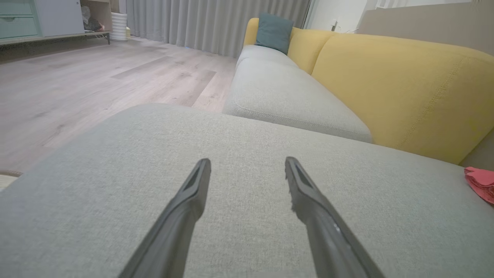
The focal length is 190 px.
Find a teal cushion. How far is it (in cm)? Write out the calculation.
Location: (275, 26)
Edge pixels: (258, 30), (289, 36)
Size in the image = √((289 − 258)² + (36 − 30)²) = 32 px
Physical size ≈ 42.6 cm
Distance from the camera = focal length × physical size / size in the image = 190 × 42.6 / 32 = 252.9 cm
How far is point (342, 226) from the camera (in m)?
0.065
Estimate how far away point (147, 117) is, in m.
0.388
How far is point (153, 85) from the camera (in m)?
1.536
